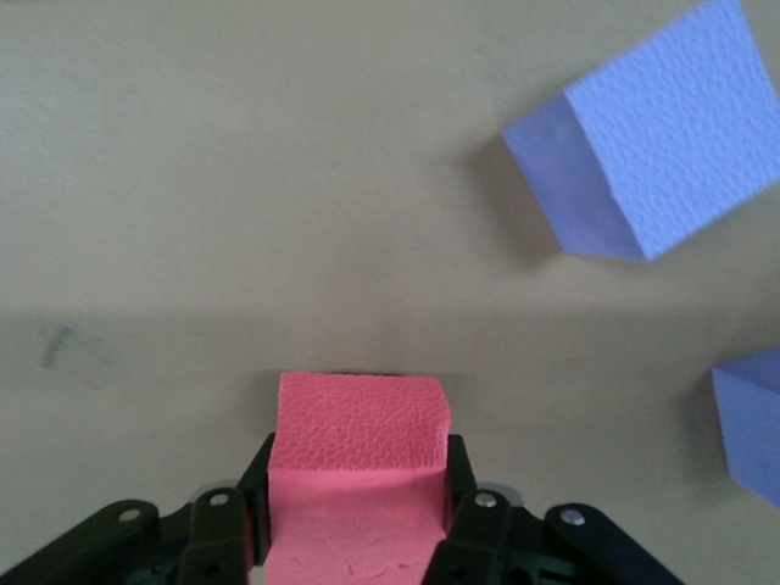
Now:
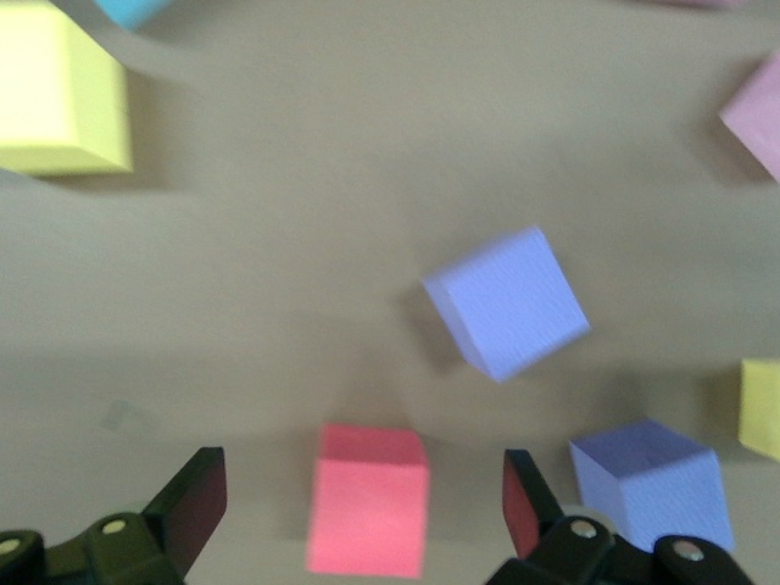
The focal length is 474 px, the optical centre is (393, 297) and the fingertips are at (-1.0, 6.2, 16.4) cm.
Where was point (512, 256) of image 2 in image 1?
[682, 37]
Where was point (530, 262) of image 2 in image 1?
[713, 50]
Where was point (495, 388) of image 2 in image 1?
[607, 295]
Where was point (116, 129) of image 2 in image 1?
out of view
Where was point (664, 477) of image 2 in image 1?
out of view
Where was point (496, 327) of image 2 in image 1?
[654, 167]
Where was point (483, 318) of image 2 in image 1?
[632, 152]
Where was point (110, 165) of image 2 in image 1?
out of view
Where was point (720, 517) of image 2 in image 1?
out of view
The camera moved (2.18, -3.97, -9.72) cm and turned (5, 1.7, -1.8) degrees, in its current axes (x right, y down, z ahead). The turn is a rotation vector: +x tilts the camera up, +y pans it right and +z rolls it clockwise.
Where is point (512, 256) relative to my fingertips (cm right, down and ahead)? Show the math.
Match in image 1: (682, 37)
Lens distortion: small
Without the rotation = (682, 37) rotated by (-5, -1.7, 1.8) degrees = (659, 101)
Disparity in y = 101 - 256 = -155 px
Pixels from centre = 101 - 297 = -196 px
Depth = (focal length · move down - pixels from centre · move ahead) / disparity = (474 · (-3.97) - (-196) · (-9.72)) / (-155) = (-1881.78 - 1905.12) / (-155) = -3786.9 / (-155) = 24.4 cm
Right of the camera = (x - centre x) · depth / focal length = (512 - 393) · 24.4 / 474 = 6.1 cm
Down from the camera = (y - centre y) · depth / focal length = (256 - 297) · 24.4 / 474 = -2.1 cm
From the fingertips = (right, down, depth) - fingertips = (6.1, -2.1, 24.4) - (-1.0, 6.2, 16.4) = (7.1, -8.3, 8.0) cm
Between the fingers? no
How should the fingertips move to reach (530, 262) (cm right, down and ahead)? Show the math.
Match in image 1: (713, 50)
Lens distortion: small
Without the rotation = (713, 50) rotated by (-5, -1.7, 1.8) degrees = (688, 114)
Disparity in x = 688 - 530 = 158 px
Pixels from centre = 688 - 393 = 295 px
Depth = (focal length · move right - pixels from centre · move ahead) / disparity = (474 · 2.18 - 295 · (-9.72)) / 158 = (1033.32 - (-2867.4)) / 158 = 3900.72 / 158 = 24.7 cm
Right of the camera = (x - centre x) · depth / focal length = (530 - 393) · 24.7 / 474 = 7.1 cm
Down from the camera = (y - centre y) · depth / focal length = (262 - 297) · 24.7 / 474 = -1.8 cm
From the fingertips = (right, down, depth) - fingertips = (7.1, -1.8, 24.7) - (-1.0, 6.2, 16.4) = (8.1, -8.0, 8.3) cm
Between the fingers? no
